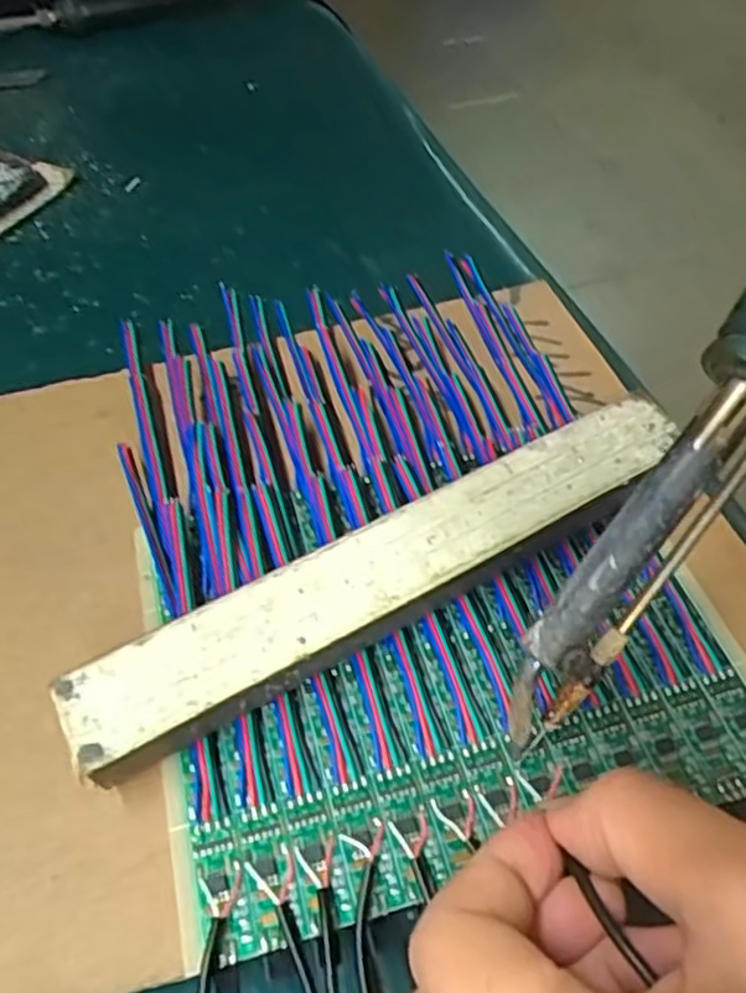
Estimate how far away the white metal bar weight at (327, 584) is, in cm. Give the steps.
Edge pixels: (68, 740), (665, 413)
Physical span ≈ 20.1 cm
Apparent span = √((665 - 68)² + (740 - 413)²) = 681 px
Focal length ≈ 760 px
Depth = focal length · physical span / apparent span = 760 · 20.1 / 681 = 22.4 cm
